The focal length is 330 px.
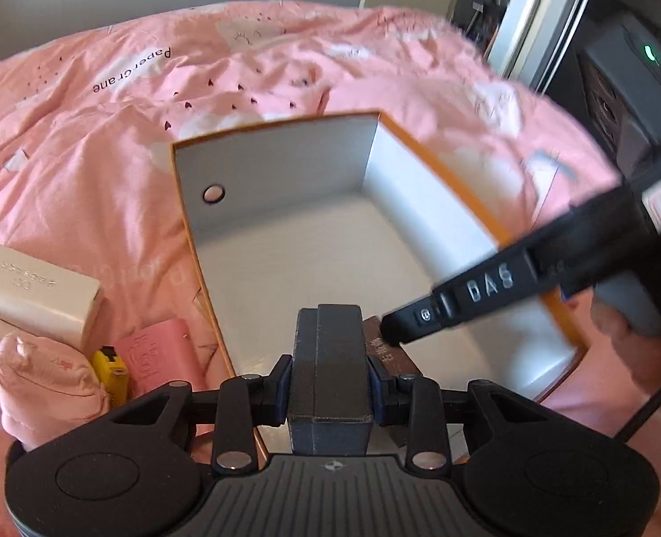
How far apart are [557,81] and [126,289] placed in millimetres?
2240

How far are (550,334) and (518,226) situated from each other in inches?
7.10

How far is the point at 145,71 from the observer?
48.6cm

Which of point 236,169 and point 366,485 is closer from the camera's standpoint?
point 366,485

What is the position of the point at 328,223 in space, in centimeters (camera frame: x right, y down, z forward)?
(-0.2, -5.1, 37.4)

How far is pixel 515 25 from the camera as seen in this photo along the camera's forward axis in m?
2.191

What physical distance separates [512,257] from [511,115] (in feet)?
2.198

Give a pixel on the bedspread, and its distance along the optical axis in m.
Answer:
[109, 133], 0.330 m

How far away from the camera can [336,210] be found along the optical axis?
1.274ft

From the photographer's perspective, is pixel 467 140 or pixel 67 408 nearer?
pixel 67 408

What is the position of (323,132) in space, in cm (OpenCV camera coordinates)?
(-0.7, -13.7, 31.6)

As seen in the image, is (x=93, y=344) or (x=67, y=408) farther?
(x=93, y=344)

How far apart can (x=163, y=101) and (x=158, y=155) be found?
7.74 inches

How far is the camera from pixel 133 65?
488 millimetres

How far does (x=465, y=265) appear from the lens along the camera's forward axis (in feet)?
0.961

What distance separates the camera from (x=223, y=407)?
0.264 feet

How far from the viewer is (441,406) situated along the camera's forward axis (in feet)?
0.265

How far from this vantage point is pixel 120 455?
0.051 m
